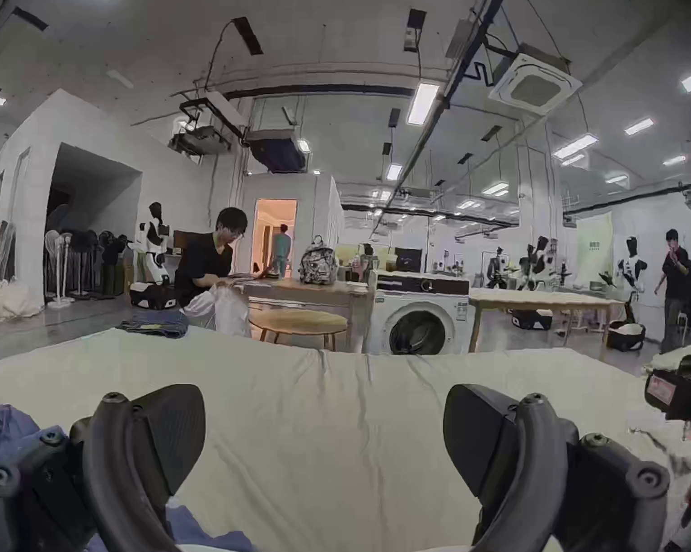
The distance from the camera to pixel <384, 196> comes out to 8.45m.
Relative to the camera, pixel <242, 379> sits at a depth of 0.61m.
From where the picture was taken, pixel <295, 195> is about 6.33m away.
Along the camera's viewing axis, pixel <177, 300> is 1.53m out.
In this image, the depth of pixel <185, 140> is roughly 4.49m.
In camera coordinates, pixel <125, 131> has a depth of 2.88m.
The distance from the camera to pixel <199, 276> is 1.54m.
The distance from pixel <125, 131> to pixel <177, 300> is 4.03m.
